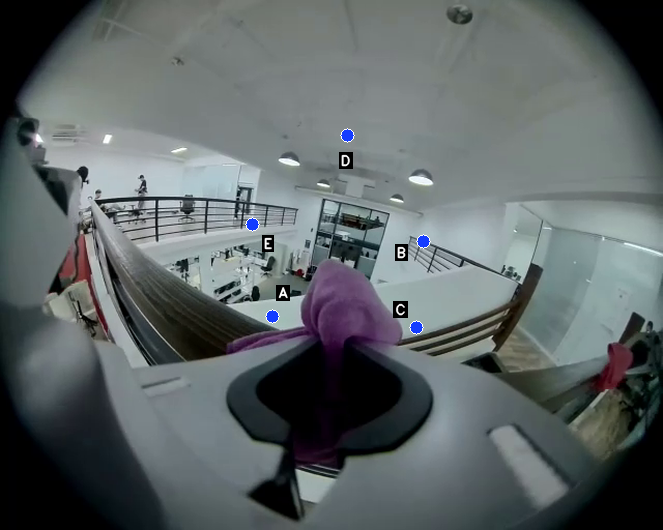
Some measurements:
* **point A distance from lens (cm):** 205
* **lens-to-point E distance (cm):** 526
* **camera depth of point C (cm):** 159
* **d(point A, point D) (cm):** 460
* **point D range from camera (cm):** 359
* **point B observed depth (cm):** 483
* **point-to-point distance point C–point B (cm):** 407
